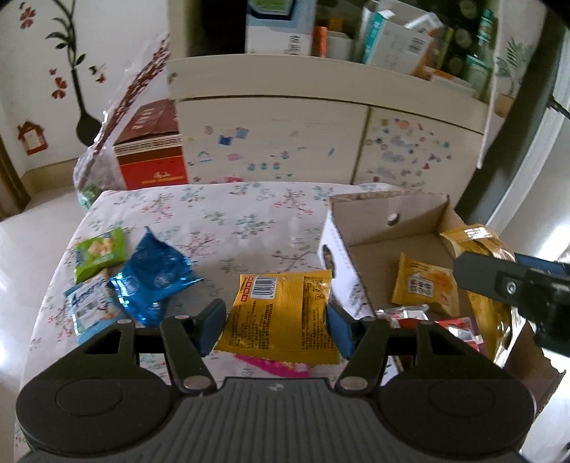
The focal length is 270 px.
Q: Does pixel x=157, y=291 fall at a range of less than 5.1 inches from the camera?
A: No
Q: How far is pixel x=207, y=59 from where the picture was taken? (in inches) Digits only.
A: 10.0
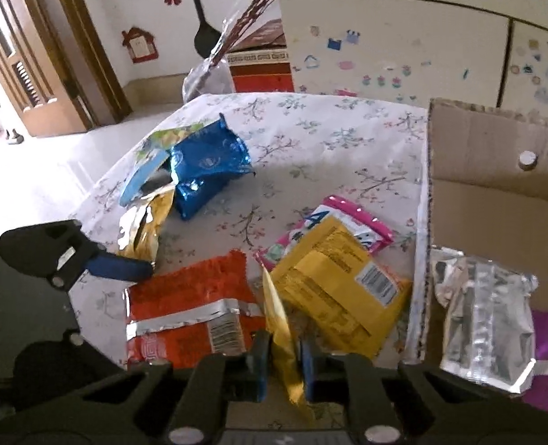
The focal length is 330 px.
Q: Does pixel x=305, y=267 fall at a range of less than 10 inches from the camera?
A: Yes
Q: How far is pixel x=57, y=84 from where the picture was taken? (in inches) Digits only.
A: 42.3
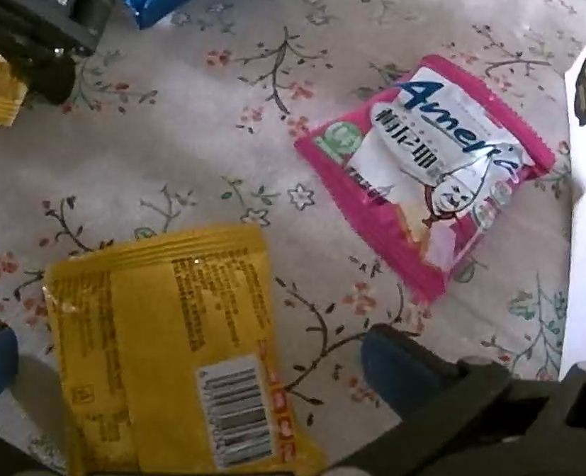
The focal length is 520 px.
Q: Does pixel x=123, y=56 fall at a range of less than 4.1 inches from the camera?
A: No
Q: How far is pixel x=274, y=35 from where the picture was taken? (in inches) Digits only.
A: 8.2
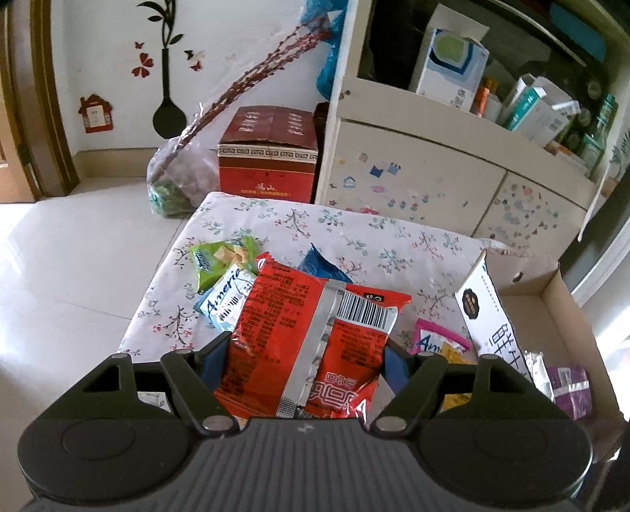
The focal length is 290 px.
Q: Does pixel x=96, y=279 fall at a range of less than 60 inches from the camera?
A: Yes
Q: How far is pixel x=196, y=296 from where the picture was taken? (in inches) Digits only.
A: 11.9
